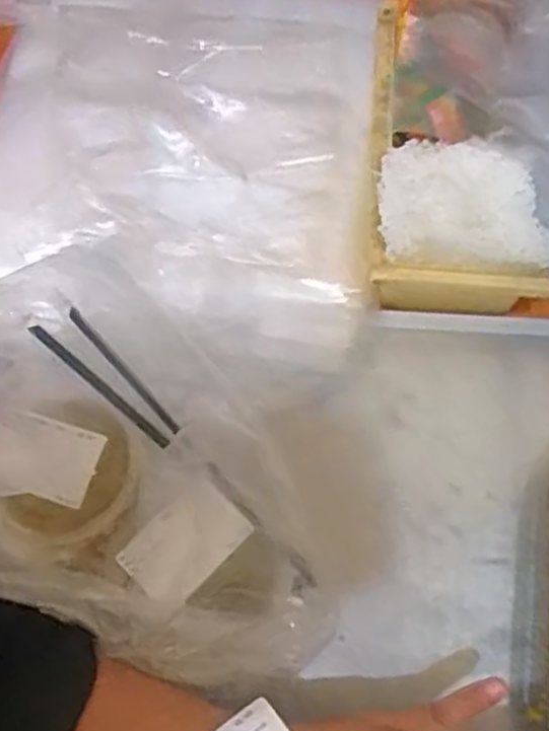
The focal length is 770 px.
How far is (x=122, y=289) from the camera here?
0.51 m

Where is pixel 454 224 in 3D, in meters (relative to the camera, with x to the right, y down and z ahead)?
(0.108, -0.086, 0.468)

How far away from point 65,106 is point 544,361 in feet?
1.25

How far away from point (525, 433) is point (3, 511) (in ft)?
1.08

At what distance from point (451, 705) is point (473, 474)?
15.3 cm

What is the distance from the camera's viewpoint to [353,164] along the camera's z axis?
548 millimetres

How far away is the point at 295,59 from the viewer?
0.57 meters

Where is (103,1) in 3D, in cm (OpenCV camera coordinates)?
(-13.4, -28.5, 58.3)

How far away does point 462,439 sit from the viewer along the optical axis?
510 millimetres

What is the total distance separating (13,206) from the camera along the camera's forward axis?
51.3cm

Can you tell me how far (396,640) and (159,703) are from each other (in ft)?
0.55

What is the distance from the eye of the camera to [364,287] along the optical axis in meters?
0.53

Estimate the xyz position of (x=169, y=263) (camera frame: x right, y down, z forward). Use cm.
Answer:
(-7.1, -6.9, 50.8)

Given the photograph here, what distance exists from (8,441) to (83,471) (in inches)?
1.79

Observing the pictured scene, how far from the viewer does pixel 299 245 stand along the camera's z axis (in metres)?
0.52

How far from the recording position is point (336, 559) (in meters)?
0.48

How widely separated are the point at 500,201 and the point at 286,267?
0.14 m

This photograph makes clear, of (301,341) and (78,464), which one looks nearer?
(78,464)

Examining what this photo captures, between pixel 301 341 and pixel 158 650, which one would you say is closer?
pixel 158 650

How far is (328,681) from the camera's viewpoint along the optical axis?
1.478ft

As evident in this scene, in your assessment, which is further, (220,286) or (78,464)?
(220,286)
